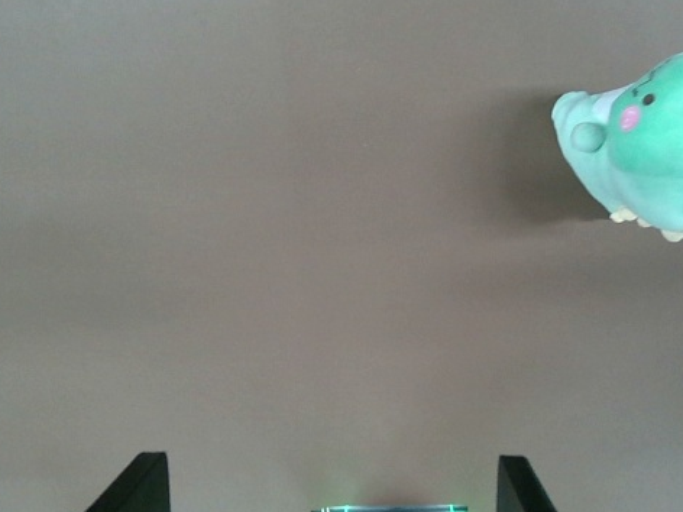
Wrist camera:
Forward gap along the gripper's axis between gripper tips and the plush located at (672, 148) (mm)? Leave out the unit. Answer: 216
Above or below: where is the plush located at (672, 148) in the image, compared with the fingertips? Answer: above
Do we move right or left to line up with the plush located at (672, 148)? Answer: right
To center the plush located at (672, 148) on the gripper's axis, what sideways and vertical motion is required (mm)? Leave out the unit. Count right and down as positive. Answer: (209, -113)
